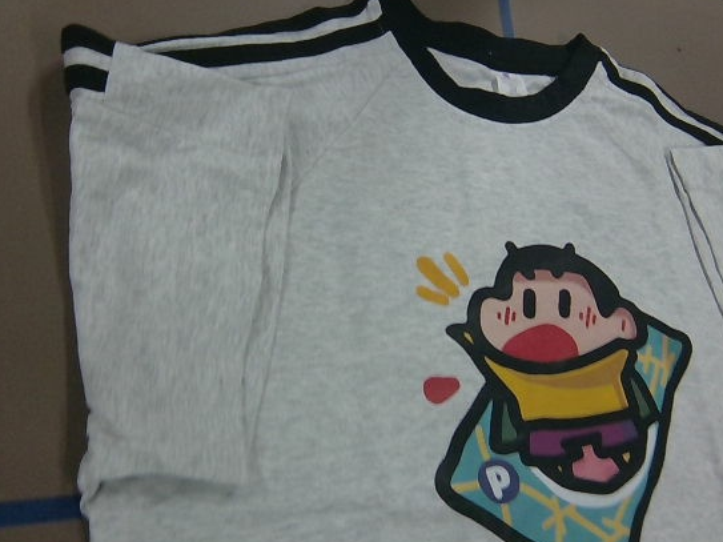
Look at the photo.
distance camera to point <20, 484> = 26 cm.
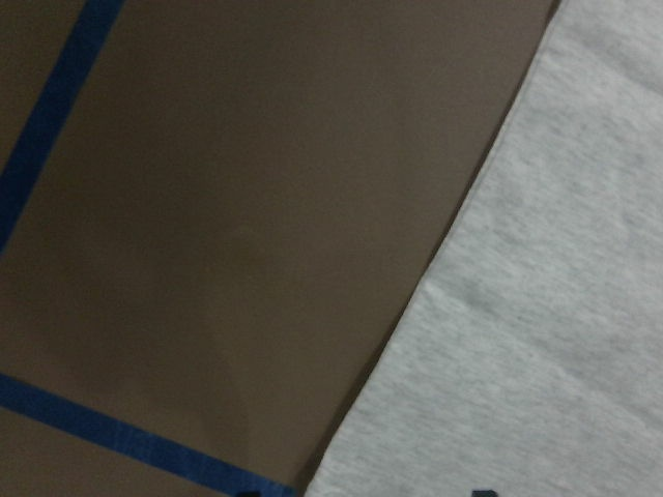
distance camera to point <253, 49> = 16 cm.
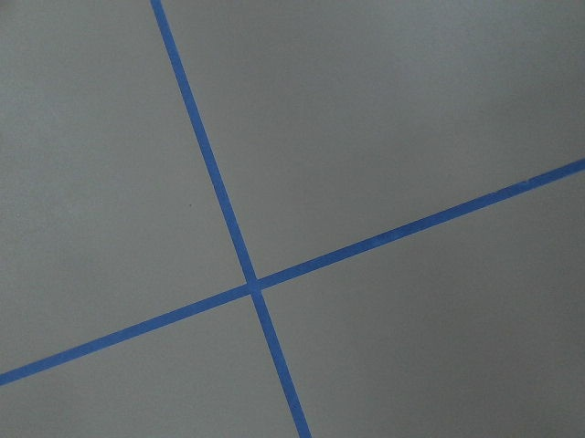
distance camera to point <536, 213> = 39 cm.
